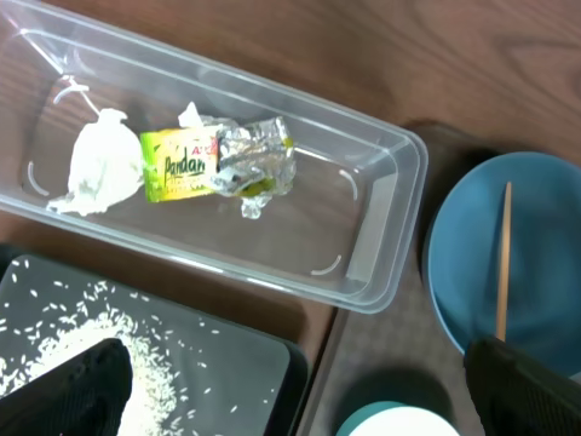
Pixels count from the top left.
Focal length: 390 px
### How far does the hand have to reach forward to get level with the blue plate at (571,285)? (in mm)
roughly 246 mm

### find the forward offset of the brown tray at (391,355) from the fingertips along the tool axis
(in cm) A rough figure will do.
roughly 20 cm

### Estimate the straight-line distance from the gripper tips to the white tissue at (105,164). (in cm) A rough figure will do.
roughly 26 cm

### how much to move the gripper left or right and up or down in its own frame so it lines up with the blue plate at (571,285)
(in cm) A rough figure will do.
right 27 cm and down 16 cm

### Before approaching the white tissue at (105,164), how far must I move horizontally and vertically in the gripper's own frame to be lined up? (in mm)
left 146 mm and down 23 mm

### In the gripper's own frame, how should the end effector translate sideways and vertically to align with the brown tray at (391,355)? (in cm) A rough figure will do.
right 9 cm and down 20 cm

